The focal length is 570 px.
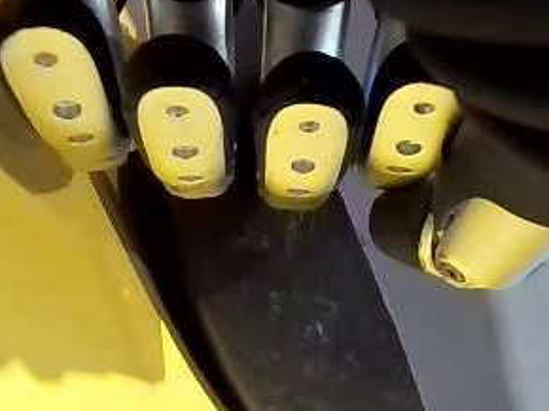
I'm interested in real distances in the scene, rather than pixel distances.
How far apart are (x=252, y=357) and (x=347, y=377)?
2.5 cm

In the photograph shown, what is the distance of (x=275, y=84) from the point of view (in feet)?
0.329

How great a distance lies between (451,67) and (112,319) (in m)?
0.091

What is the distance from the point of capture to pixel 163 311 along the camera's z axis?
0.141 metres

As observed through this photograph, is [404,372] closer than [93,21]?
No

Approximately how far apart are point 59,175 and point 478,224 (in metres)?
0.095

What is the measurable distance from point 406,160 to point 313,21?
0.120 ft

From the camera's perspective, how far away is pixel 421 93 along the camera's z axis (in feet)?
0.290

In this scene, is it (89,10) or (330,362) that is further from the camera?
(330,362)

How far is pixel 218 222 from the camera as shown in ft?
0.441

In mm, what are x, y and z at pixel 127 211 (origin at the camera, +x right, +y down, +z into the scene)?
(-36, 1, 145)

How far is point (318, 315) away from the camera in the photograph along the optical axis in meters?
0.137

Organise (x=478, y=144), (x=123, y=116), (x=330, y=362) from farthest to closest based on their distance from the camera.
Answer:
(x=330, y=362) > (x=123, y=116) > (x=478, y=144)

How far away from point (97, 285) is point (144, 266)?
0.018 metres

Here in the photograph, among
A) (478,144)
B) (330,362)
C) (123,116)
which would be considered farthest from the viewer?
(330,362)

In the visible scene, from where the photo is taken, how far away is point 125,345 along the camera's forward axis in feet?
0.408

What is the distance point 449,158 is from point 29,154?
8.9 cm

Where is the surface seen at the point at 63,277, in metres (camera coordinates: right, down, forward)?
(-0.041, 0.014, 0.115)

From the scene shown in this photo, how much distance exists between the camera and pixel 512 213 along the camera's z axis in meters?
0.083

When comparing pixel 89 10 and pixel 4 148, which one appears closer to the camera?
pixel 89 10

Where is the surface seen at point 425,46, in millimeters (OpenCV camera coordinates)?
(17, -18, 65)

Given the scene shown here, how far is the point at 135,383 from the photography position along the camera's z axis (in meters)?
0.120

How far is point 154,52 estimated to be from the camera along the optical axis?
0.100m
